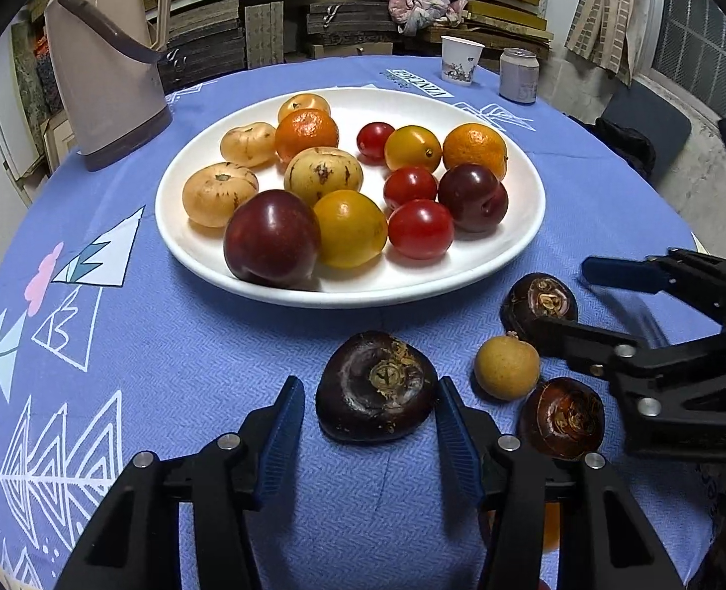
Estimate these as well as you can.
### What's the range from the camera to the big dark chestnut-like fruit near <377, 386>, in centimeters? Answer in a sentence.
The big dark chestnut-like fruit near <377, 386> lies at roughly 10.6 centimeters from the camera.

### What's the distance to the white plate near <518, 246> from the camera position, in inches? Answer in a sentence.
Seen from the camera, the white plate near <518, 246> lies at a depth of 5.0 inches.

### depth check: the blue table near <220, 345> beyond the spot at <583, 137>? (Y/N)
N

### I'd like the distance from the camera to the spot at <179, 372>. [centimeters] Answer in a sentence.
From the viewpoint of this photo, the spot at <179, 372> is 12.6 centimeters away.

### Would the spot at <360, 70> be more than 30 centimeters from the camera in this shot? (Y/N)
Y

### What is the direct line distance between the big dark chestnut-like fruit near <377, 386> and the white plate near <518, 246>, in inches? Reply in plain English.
Straight-line distance, the big dark chestnut-like fruit near <377, 386> to the white plate near <518, 246>: 3.5 inches.

